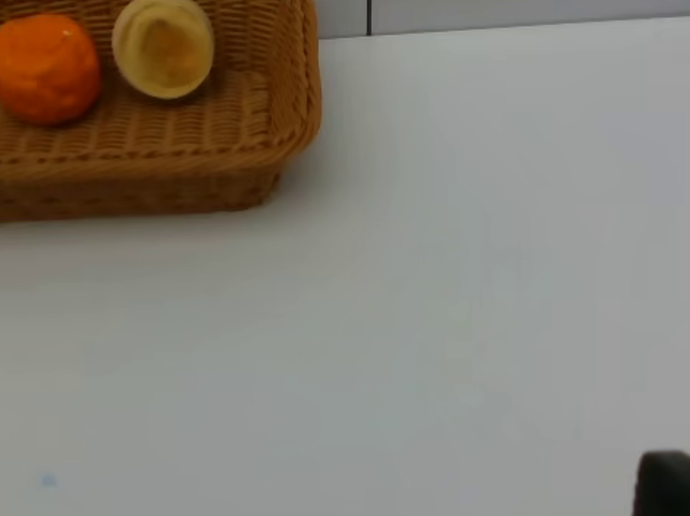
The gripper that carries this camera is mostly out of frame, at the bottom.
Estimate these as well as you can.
Is the separation between the basket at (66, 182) and the tool tip below 57 cm? Answer yes or no.
Answer: Yes
